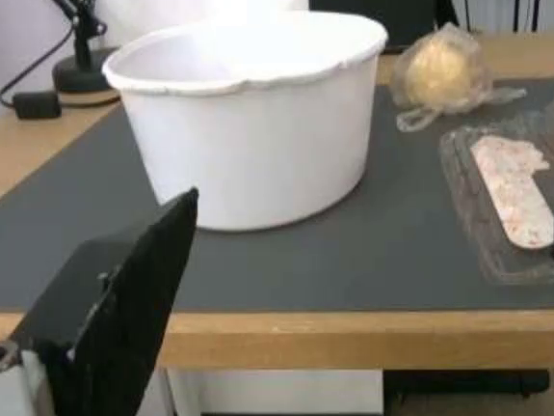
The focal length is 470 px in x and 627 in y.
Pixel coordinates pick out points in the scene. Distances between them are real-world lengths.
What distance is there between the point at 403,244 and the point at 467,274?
0.050 meters

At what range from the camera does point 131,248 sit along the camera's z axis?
0.100 metres

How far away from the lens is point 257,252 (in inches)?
13.23

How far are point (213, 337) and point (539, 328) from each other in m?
0.187

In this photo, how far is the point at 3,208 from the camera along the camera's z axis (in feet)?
1.400

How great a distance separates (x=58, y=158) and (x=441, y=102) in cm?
40.2

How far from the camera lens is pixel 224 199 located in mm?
342

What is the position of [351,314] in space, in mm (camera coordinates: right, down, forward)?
(45, 47, 277)

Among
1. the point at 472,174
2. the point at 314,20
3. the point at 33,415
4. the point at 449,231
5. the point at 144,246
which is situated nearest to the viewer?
the point at 33,415

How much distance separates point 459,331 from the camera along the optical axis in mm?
254

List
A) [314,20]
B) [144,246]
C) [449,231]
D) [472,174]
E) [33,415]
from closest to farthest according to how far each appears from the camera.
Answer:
[33,415] < [144,246] < [449,231] < [472,174] < [314,20]

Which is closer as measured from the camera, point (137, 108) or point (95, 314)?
point (95, 314)

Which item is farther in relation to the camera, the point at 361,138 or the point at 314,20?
the point at 314,20

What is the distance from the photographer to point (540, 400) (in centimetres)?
117.3

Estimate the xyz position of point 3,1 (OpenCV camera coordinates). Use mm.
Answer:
(-521, -297, 978)

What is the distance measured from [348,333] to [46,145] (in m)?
0.427

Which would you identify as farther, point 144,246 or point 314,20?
point 314,20

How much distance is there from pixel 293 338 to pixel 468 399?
111.2 centimetres

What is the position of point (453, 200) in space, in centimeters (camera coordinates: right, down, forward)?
(13.9, -0.5, 35.6)

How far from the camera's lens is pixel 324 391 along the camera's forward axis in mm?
1171

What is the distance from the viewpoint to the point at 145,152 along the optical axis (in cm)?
36.6

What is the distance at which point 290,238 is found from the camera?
34.4 centimetres

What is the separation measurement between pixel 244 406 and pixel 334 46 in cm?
92.7
